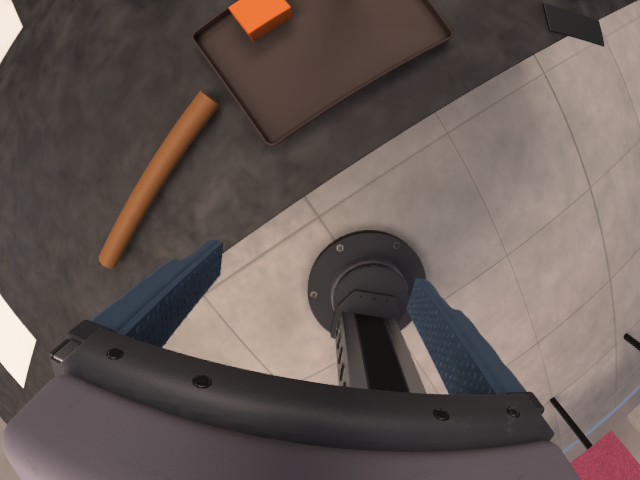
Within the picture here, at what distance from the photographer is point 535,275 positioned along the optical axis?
49.73 inches

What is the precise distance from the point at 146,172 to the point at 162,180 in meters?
0.02

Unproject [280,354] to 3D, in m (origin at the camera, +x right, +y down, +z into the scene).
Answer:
(-0.178, 0.516, 1.363)

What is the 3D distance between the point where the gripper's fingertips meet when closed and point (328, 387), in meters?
0.13

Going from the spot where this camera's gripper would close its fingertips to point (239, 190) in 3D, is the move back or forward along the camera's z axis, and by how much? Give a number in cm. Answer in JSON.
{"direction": "forward", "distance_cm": 18.4}

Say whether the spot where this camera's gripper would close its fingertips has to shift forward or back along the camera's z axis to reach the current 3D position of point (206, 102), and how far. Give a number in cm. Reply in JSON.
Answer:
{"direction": "forward", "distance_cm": 12.7}

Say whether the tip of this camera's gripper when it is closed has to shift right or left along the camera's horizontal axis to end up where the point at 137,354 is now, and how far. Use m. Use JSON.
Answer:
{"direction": "left", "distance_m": 0.044}

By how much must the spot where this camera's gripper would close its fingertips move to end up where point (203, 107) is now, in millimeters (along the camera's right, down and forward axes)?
(-136, -181, 129)

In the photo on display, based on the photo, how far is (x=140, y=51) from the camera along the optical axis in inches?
13.36

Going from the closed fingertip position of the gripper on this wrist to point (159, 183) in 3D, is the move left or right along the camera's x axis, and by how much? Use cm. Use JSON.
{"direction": "left", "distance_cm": 20.2}

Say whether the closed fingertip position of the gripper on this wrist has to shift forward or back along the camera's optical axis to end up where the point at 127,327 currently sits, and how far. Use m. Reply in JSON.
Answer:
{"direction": "back", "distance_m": 0.115}

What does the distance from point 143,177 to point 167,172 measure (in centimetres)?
3.3

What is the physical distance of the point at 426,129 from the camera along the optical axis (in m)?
1.11

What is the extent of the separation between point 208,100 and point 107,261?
0.27m

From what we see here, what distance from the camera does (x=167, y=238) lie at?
0.41 meters

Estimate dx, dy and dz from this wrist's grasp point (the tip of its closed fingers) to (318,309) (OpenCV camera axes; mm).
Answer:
(-4, 253, 1044)

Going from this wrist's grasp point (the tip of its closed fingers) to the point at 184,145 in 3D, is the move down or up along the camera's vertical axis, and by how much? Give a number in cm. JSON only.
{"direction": "up", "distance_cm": 14.0}

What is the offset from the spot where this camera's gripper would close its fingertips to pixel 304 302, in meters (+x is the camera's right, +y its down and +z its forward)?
(-0.062, 0.233, 1.087)

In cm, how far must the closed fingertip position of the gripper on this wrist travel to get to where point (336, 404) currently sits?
14.0

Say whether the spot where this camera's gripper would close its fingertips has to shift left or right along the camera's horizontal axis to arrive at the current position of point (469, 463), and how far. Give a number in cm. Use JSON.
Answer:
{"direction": "right", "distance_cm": 3.3}
